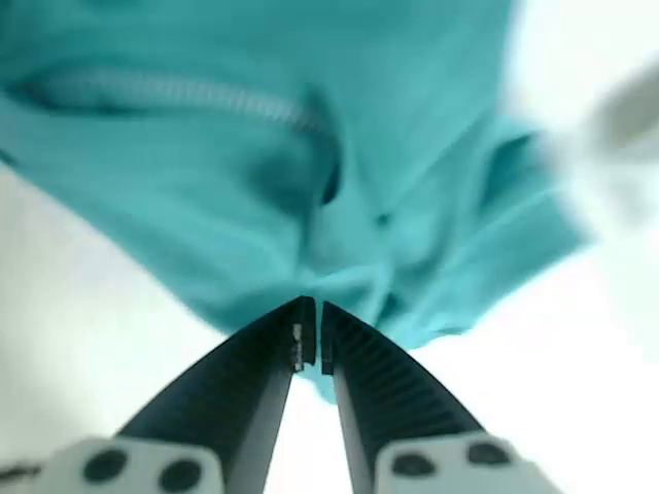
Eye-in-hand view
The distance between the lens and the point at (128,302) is 17.8 centimetres.
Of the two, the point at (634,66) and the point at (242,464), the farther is the point at (634,66).
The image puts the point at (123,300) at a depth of 17.7 centimetres.
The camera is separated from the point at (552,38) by 12.9 centimetres.
